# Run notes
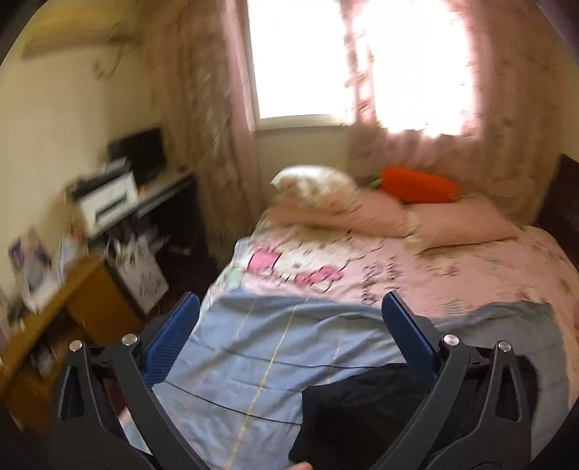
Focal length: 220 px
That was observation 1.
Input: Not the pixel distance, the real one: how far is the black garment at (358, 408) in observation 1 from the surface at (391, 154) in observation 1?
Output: 1.16 m
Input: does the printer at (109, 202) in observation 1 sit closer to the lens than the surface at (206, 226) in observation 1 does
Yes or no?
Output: yes
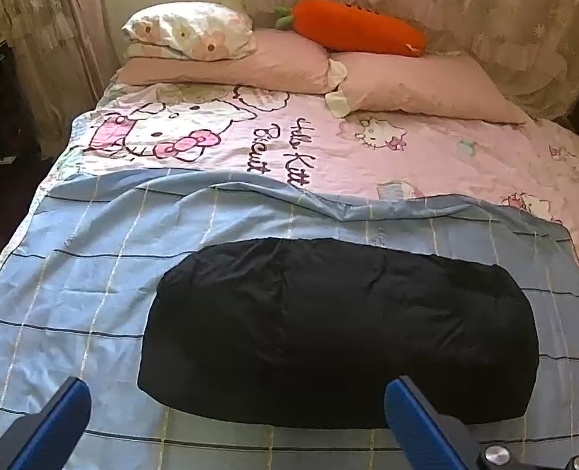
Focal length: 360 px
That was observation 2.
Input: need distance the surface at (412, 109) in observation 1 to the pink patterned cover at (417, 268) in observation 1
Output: 0.79 m
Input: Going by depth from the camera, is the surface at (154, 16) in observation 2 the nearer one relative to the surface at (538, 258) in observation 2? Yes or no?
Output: no
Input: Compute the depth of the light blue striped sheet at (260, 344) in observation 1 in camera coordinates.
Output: 0.54 m
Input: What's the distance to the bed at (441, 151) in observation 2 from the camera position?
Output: 0.91 m
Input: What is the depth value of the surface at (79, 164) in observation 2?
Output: 0.77 m
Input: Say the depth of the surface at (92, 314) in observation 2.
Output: 0.52 m
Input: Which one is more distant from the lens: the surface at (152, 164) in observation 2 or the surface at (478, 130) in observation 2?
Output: the surface at (478, 130) in observation 2
